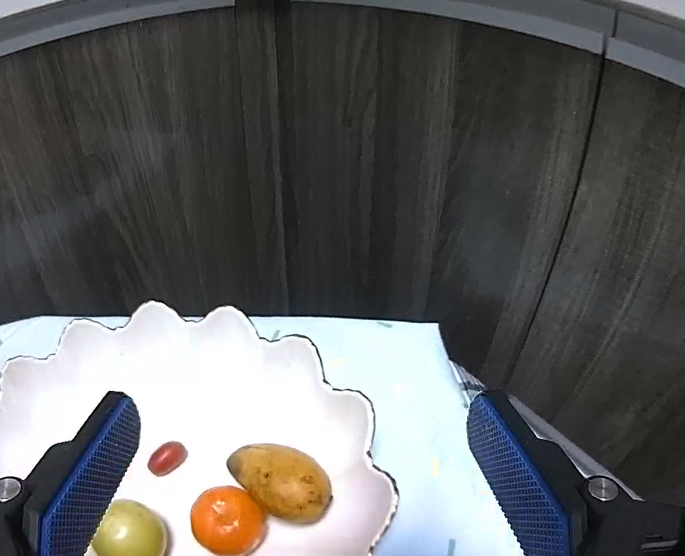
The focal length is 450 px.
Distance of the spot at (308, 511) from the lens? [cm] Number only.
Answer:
23.1
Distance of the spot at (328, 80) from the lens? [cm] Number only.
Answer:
44.2
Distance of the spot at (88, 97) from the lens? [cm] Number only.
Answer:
38.4
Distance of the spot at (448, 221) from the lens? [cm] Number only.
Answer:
39.3
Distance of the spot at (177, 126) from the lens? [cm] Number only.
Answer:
47.0
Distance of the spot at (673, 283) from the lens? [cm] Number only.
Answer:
24.1
